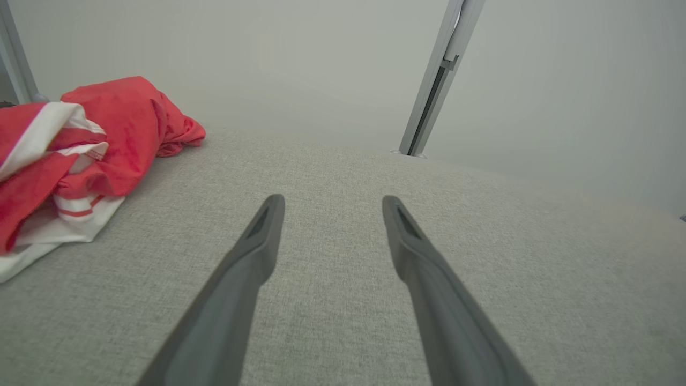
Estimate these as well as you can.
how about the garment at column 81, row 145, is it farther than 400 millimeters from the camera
no
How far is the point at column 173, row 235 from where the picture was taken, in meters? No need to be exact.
0.21 meters or so.
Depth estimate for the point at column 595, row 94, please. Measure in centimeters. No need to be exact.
It's about 64 centimeters away.
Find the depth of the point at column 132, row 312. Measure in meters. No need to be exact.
About 0.16 meters.
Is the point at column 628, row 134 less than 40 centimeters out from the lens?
no
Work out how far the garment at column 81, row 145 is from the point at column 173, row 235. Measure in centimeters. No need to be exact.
About 10 centimeters apart.
